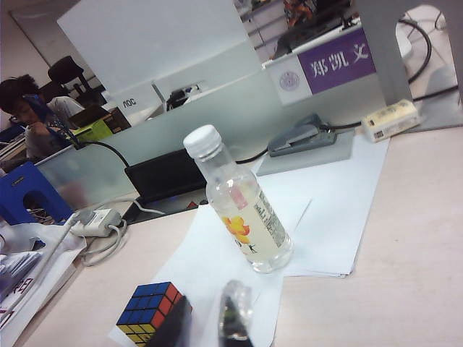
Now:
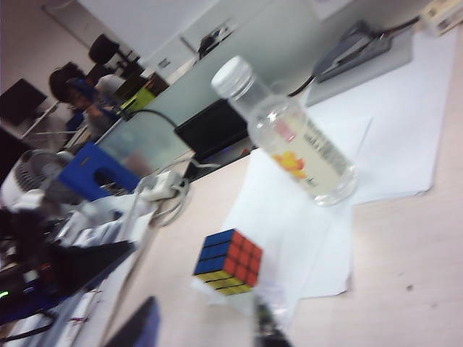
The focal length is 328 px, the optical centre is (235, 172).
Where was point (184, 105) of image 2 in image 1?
[141, 147]
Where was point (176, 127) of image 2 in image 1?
[127, 167]
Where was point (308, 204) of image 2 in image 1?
[245, 269]
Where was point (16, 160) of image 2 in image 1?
out of view
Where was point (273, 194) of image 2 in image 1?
[212, 252]
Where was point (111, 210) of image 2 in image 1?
[33, 239]
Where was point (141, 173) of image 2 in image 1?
[76, 204]
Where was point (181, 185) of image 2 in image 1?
[119, 226]
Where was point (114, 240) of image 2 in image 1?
[29, 272]
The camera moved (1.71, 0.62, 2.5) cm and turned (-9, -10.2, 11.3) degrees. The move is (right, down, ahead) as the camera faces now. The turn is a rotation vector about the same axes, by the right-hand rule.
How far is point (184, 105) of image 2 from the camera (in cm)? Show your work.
Match in image 1: (141, 147)
Lens distortion: small
Corrected for the turn = (141, 147) rotated by (9, 10.2, -11.3) degrees = (192, 109)
Disparity in x = 192 - 184 = 8 px, too small to triangulate
Depth by eye ~ 78.2 cm
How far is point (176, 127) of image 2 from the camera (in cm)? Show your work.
Match in image 1: (127, 167)
Lens distortion: small
Corrected for the turn = (127, 167) rotated by (9, 10.2, -11.3) degrees = (184, 132)
Disparity in x = 184 - 176 = 8 px, too small to triangulate
Depth by eye ~ 80.4 cm
